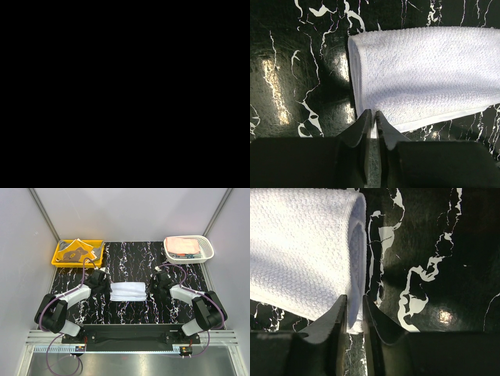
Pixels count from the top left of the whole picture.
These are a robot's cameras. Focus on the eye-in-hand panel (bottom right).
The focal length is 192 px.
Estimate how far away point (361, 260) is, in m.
0.158
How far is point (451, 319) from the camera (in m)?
0.150
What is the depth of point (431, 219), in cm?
13.7
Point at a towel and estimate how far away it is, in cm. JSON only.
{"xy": [281, 248], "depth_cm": 17.4}
